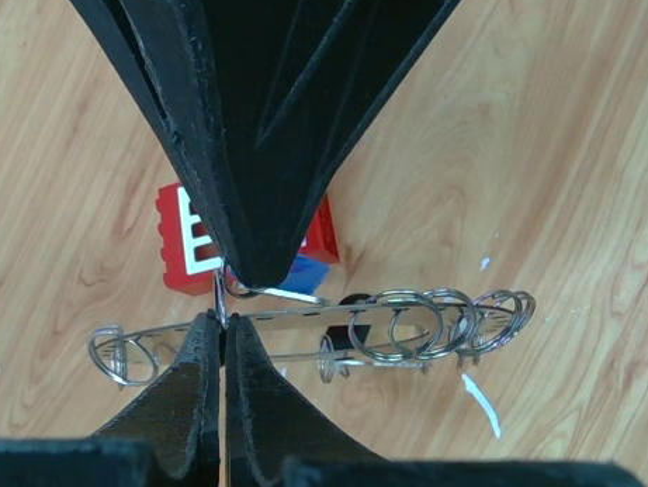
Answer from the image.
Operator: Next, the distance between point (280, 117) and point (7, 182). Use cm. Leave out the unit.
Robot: 40.8
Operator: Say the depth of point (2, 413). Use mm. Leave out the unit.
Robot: 399
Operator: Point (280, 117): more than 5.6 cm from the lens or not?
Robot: Yep
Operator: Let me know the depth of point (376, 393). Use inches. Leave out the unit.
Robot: 13.1
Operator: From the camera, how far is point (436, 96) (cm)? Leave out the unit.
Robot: 35.9
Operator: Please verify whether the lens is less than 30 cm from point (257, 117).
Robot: Yep
